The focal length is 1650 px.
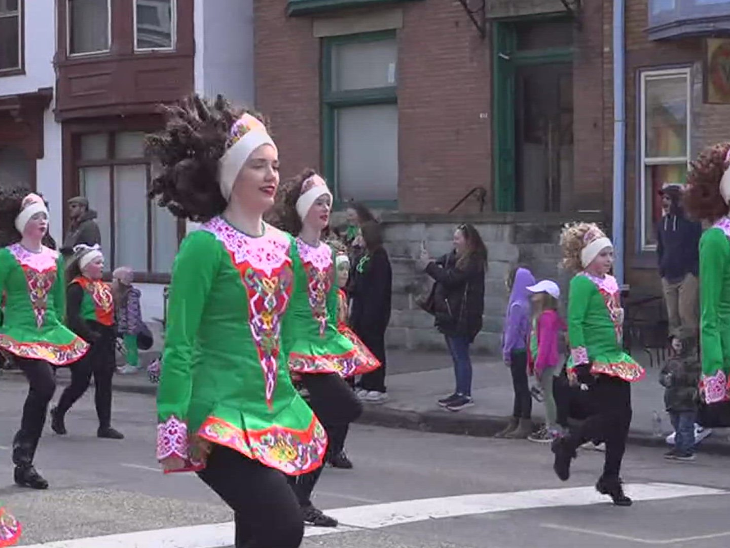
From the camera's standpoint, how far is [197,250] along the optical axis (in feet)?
19.5

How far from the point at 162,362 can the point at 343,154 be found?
59.7 ft

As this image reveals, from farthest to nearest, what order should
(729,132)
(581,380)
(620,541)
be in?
(729,132), (581,380), (620,541)

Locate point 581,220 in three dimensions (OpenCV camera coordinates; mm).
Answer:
(2598, -637, 19848)

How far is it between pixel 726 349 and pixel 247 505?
3105 mm

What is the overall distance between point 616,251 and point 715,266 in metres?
12.1

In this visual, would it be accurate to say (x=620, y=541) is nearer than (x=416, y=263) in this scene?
Yes

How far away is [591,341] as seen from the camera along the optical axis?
10.7 meters

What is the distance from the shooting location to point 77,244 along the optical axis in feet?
66.2

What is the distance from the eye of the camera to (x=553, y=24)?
826 inches

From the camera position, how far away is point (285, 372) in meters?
6.17

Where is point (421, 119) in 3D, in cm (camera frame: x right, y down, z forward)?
(75, -208, 2221)

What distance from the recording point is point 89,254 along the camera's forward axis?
48.2ft

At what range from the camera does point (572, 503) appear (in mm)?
10604

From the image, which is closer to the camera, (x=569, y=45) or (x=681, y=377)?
(x=681, y=377)

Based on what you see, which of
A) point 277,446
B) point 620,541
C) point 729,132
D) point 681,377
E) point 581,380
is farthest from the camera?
point 729,132

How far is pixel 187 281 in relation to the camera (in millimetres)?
5910

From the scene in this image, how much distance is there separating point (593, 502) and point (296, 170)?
1404 cm

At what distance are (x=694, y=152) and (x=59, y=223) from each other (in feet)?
41.9

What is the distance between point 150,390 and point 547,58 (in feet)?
21.8

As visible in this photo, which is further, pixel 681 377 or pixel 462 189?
pixel 462 189

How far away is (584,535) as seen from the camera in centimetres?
935

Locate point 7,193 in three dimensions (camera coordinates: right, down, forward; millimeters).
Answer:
(-2638, -597, 12168)
